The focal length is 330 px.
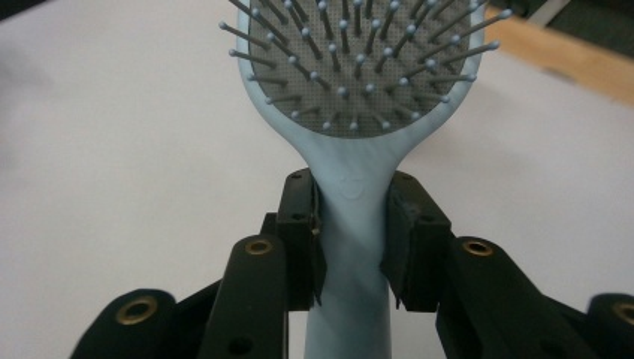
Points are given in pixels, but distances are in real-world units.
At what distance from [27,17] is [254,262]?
53.4cm

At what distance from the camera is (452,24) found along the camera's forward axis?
0.256ft

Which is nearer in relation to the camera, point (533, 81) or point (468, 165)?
point (468, 165)

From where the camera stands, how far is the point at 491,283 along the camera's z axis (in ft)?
0.198

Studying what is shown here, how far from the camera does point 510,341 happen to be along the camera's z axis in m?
0.048

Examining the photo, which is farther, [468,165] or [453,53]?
[468,165]

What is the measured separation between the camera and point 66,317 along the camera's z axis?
220 mm

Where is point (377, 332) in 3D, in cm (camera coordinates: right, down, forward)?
(1.8, 4.5, 9.6)

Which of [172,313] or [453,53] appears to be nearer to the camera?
[172,313]

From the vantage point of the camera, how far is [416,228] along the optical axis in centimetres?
7.4

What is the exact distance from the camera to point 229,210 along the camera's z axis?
0.256 m

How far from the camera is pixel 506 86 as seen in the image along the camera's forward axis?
310 mm

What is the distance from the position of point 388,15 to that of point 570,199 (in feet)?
0.820

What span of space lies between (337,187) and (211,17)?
1.255 ft

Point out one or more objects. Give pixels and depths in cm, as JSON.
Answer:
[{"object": "handle", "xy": [352, 247], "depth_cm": 9.2}]

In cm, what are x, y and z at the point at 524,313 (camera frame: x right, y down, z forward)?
(3.4, 2.2, 5.3)

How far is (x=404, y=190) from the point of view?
89mm

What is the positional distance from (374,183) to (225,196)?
195mm
